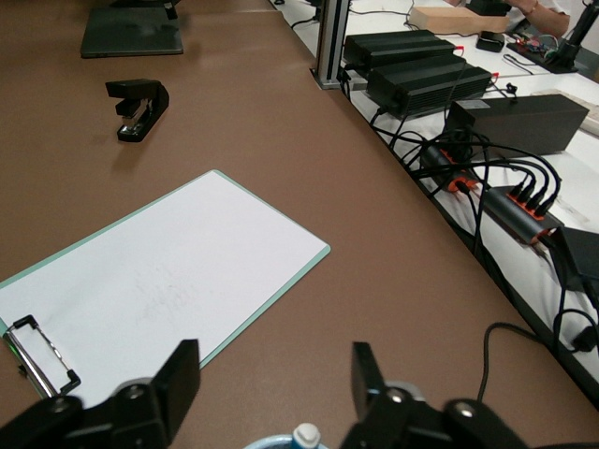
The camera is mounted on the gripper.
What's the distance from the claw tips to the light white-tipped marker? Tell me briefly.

About 66mm straight-line.

